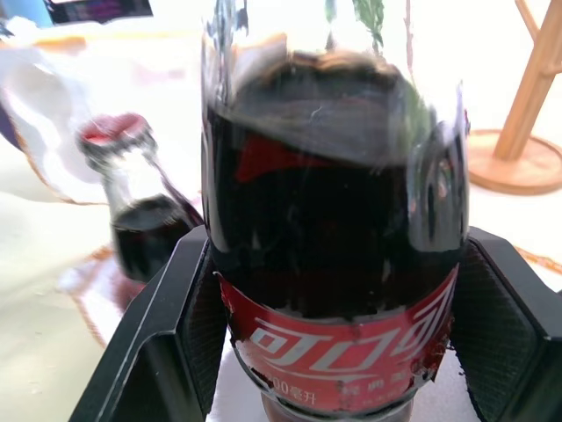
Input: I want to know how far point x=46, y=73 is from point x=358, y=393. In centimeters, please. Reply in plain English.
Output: The 3D distance between point x=46, y=73 and point x=358, y=393 comes to 36.5cm.
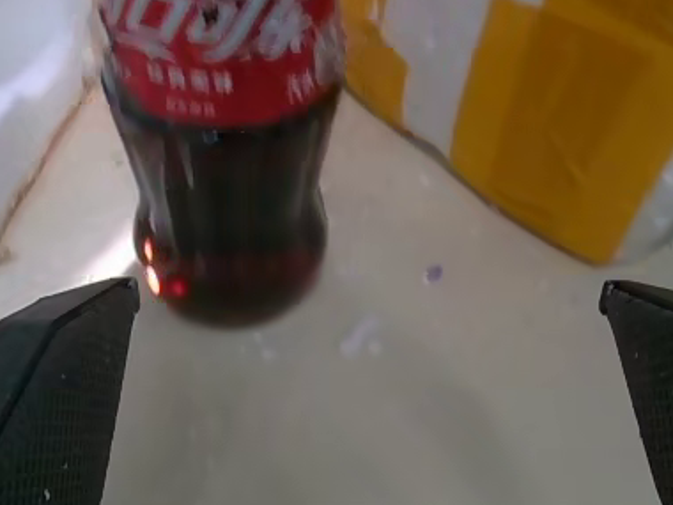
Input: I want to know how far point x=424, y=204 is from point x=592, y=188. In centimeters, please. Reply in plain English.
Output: The 3D distance between point x=424, y=204 and point x=592, y=188 comes to 6.0cm.
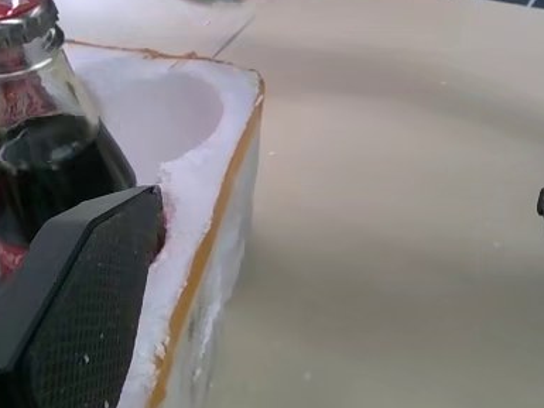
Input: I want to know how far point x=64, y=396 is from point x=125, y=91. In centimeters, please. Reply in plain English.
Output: The 3D distance between point x=64, y=396 and point x=125, y=91 comes to 23.5cm.
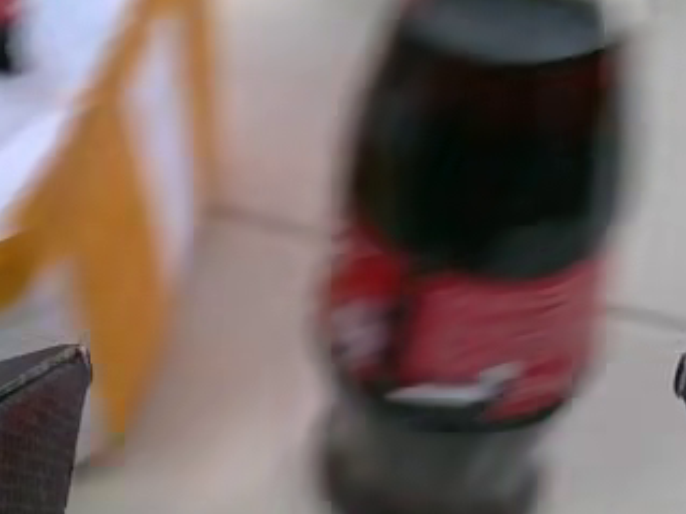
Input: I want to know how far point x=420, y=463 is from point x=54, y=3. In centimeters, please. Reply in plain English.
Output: The 3D distance between point x=420, y=463 and point x=54, y=3 comes to 13.9cm.
